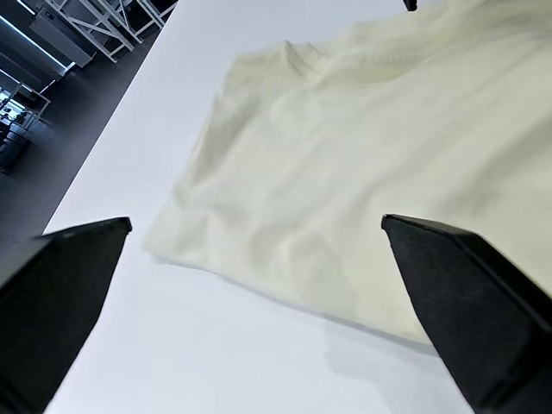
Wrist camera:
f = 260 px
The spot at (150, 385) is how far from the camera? 200 mm.
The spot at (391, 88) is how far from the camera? 204 mm.
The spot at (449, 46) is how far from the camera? 195 mm.
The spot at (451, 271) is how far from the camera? 63 mm.
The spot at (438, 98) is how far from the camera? 178 mm.
